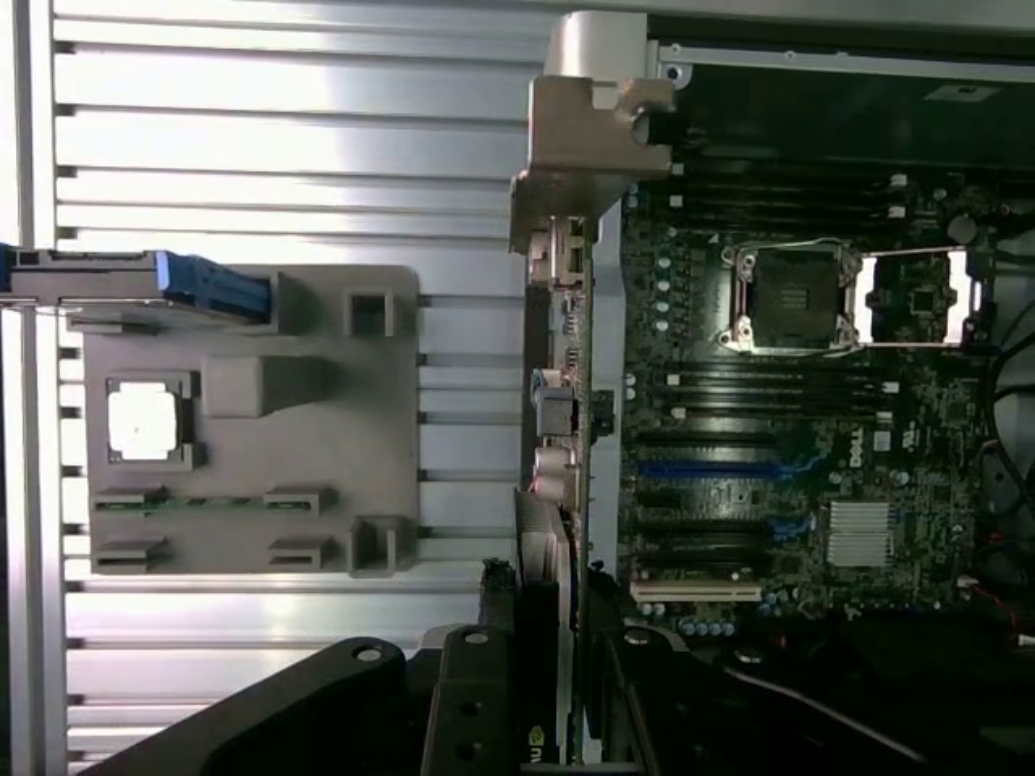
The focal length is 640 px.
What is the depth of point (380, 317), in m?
0.41
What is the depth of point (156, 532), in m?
0.42
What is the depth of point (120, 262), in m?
0.27
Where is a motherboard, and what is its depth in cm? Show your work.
Pixel: (811, 314)
Endpoints: (784, 617), (816, 167)
Size in the image = √((816 - 784)² + (617 - 167)²) = 451 px
Physical size ≈ 30.6 cm
Depth = focal length · physical size / size in the image = 640 · 30.6 / 451 = 43.4 cm
